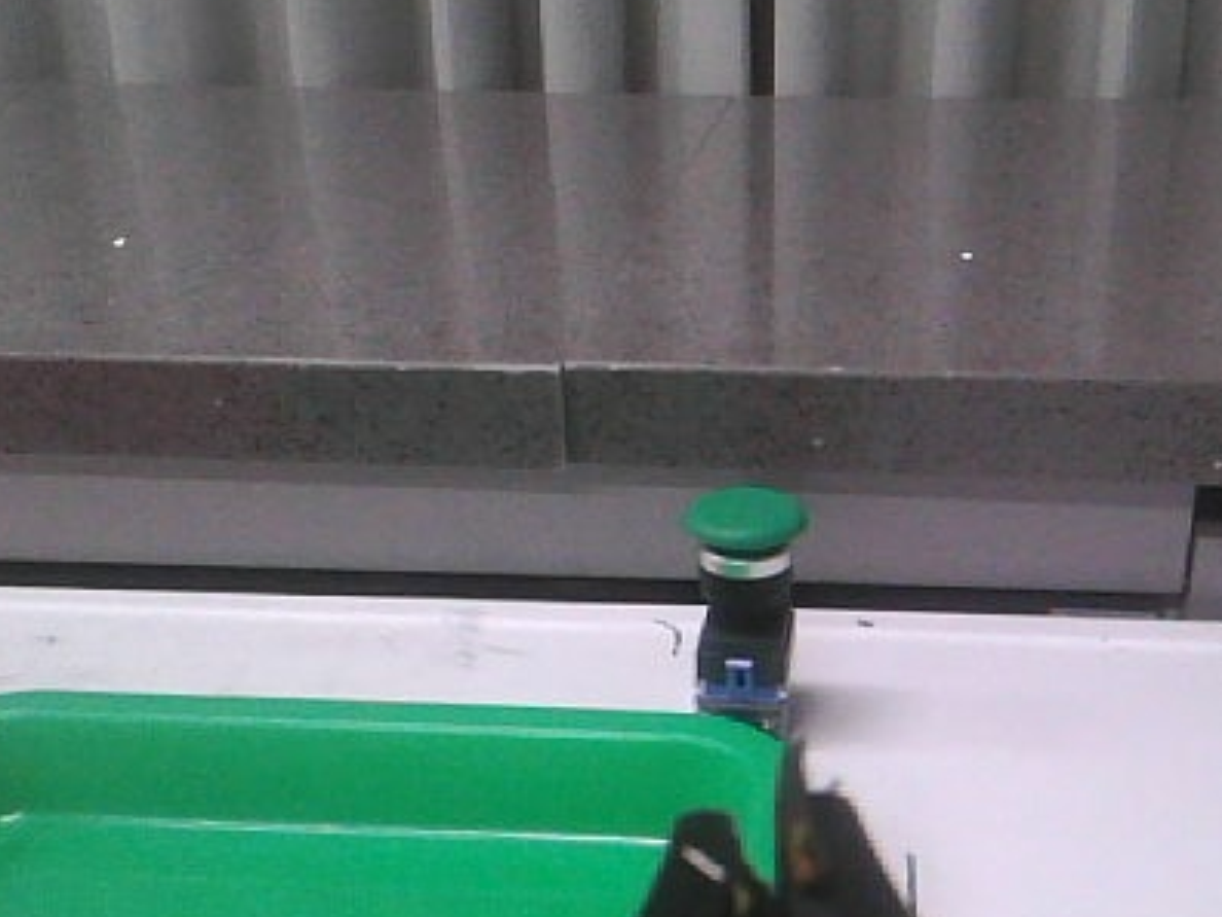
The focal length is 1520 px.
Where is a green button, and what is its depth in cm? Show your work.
Location: (739, 520)
Endpoints: (683, 520), (806, 520)
Size in the image = 806 - 683 = 123 px
Real size: about 3.7 cm
Depth = focal length * real size / size in the image = 1520 * 3.7 / 123 = 45.7 cm
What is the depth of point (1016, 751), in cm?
47.8
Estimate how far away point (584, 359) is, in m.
0.534
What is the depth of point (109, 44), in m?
1.106
